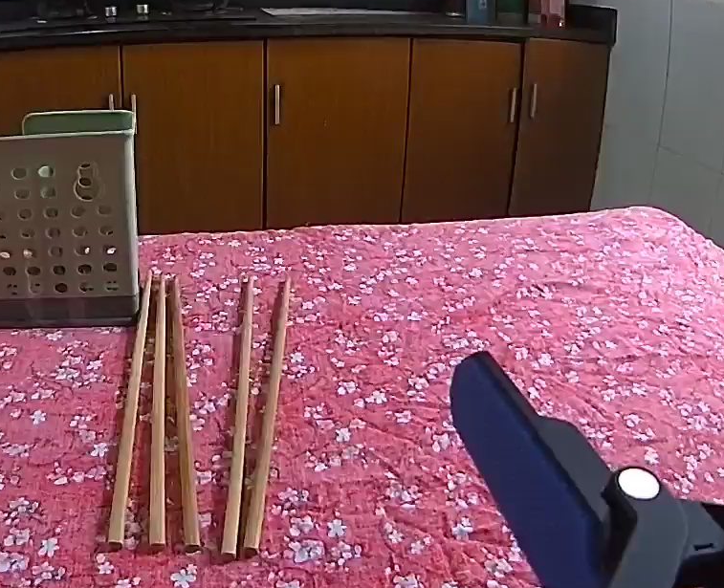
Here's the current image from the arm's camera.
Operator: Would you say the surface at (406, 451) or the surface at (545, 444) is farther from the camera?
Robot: surface at (406, 451)
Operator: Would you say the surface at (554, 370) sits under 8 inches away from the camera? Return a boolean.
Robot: false
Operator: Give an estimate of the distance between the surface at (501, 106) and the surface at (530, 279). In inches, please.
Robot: 52.6
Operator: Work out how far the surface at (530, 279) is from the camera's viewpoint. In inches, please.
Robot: 20.4
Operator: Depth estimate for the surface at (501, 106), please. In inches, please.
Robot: 67.2
